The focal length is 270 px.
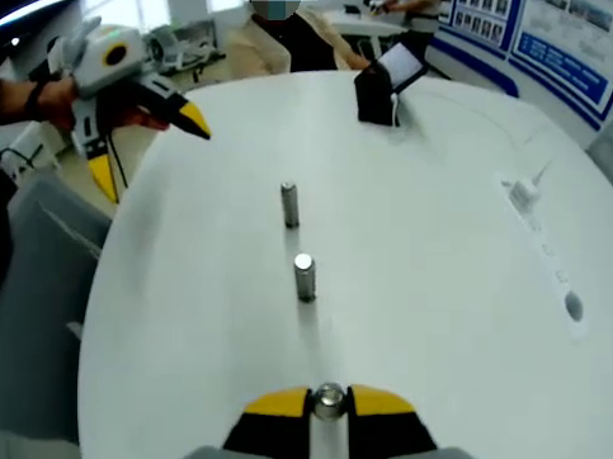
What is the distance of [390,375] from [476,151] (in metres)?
0.395

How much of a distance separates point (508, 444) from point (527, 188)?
1.024 feet

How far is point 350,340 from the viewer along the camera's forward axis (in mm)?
204

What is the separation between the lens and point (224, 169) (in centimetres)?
35.4

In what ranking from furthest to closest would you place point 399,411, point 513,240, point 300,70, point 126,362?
point 300,70
point 513,240
point 126,362
point 399,411

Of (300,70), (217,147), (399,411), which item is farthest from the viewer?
(300,70)

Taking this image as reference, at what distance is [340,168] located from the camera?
342 mm

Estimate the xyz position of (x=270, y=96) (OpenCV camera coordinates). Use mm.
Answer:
(-79, -280, 510)

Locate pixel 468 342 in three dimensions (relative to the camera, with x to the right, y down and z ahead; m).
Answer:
(0.146, 0.099, 0.191)

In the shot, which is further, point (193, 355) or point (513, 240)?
point (513, 240)

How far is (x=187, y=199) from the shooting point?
321 millimetres

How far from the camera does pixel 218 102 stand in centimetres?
52.1

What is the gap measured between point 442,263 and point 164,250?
30.1 cm

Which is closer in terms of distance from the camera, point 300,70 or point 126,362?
point 126,362

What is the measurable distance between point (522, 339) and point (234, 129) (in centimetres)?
50.0

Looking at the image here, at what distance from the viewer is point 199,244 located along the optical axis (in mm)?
275

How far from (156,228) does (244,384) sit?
21.5 centimetres

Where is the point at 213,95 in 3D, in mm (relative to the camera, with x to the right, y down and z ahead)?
(-223, -322, 552)

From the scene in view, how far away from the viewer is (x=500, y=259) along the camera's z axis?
0.244 metres

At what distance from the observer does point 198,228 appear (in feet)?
0.947

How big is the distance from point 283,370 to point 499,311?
216 mm

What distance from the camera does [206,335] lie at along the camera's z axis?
211 millimetres
